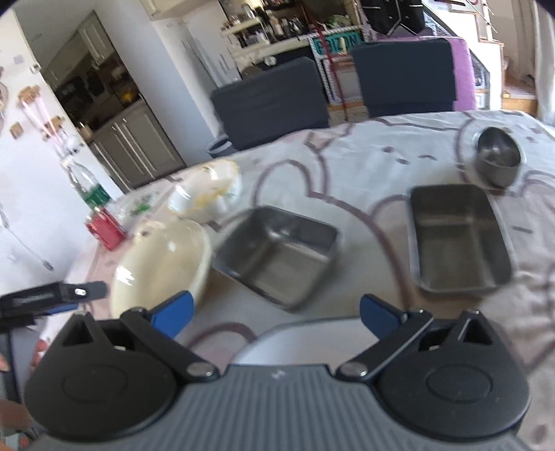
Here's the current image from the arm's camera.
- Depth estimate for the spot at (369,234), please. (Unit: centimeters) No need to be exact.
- Roughly 30 centimeters from the viewpoint.
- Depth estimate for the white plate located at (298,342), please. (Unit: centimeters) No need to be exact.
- Roughly 22 centimeters from the viewpoint.
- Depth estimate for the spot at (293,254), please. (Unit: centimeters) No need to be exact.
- Roughly 32 centimeters from the viewpoint.
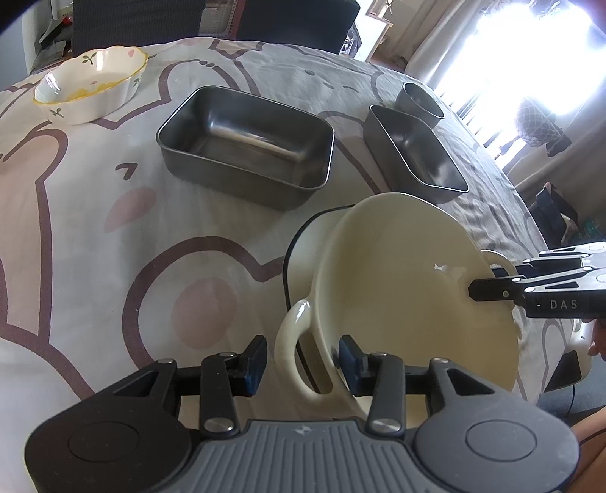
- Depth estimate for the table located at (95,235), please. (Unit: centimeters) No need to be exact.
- Roughly 17 centimeters from the viewpoint.
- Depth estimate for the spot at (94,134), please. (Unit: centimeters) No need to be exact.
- Roughly 20 centimeters from the viewpoint.
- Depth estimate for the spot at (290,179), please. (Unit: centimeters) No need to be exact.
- Roughly 25 centimeters from the viewpoint.
